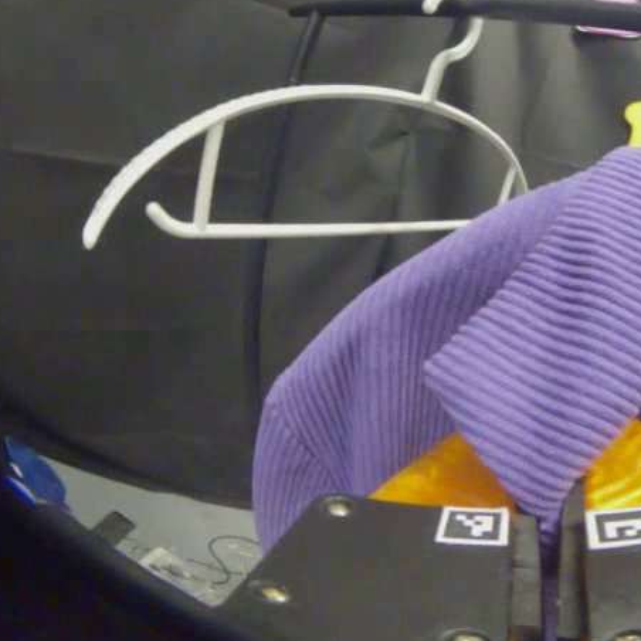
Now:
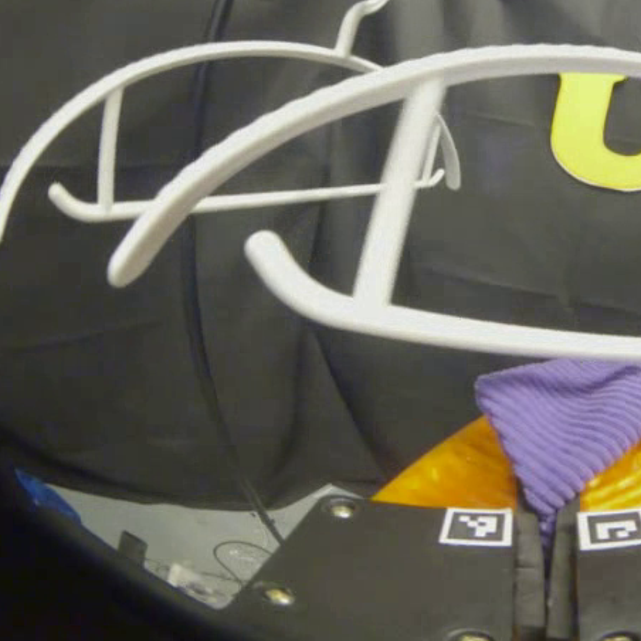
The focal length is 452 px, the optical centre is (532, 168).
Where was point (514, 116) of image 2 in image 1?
[583, 163]
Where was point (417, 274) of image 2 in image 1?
hidden
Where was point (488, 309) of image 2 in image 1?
hidden
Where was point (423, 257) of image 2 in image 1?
hidden
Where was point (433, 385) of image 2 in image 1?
hidden
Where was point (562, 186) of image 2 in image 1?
hidden
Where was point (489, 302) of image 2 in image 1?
hidden
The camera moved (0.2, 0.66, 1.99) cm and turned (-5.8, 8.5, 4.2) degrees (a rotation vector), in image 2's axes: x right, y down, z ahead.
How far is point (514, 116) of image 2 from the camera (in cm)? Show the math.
Match in image 1: (583, 163)
Lens distortion: small
With the camera's turn undone = (583, 163) rotated by (5.8, -8.5, -4.2) degrees = (514, 116)
Shift in x = 514 - 514 = 0 px, too small to triangulate
Depth by eye ≈ 106.4 cm
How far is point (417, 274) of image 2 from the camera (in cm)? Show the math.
Match in image 1: hidden, so can't triangulate
Depth by eye ≈ 105.3 cm
